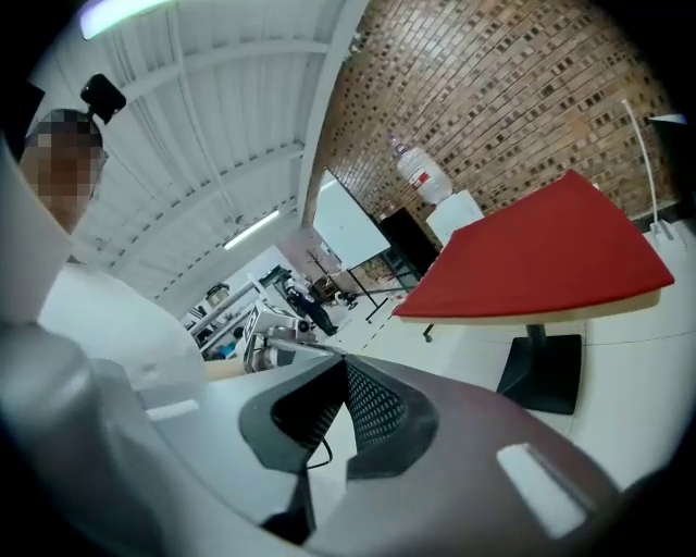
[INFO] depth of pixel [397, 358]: 138.4 cm
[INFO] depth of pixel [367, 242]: 155.4 cm
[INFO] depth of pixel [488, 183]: 91.2 cm
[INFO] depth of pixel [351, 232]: 165.0 cm
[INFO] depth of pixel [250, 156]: 175.9 cm
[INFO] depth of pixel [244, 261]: 330.7 cm
